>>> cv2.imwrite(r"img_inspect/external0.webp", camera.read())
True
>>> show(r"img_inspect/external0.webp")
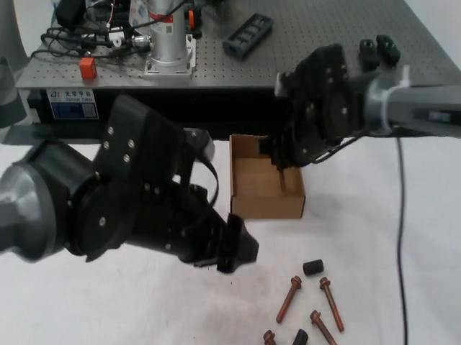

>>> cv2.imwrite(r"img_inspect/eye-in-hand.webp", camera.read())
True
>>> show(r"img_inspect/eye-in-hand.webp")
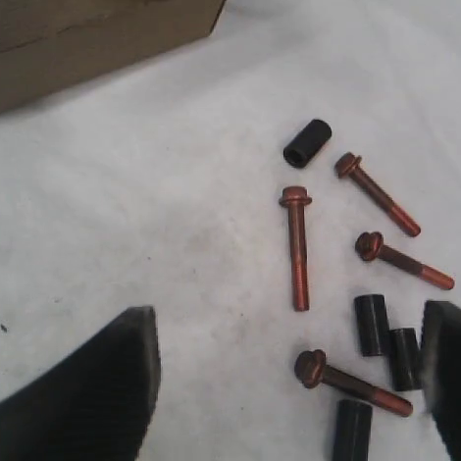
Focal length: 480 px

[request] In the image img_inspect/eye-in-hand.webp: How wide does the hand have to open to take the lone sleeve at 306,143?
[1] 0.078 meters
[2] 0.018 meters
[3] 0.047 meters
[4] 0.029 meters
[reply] 2
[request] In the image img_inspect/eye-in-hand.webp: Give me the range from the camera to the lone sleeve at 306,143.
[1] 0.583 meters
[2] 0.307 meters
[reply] 2
